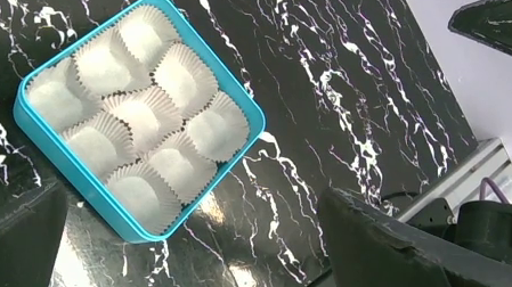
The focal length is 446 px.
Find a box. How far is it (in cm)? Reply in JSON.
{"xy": [77, 176], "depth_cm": 39.0}
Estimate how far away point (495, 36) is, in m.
0.242
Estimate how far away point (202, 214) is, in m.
0.471
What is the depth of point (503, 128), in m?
0.743
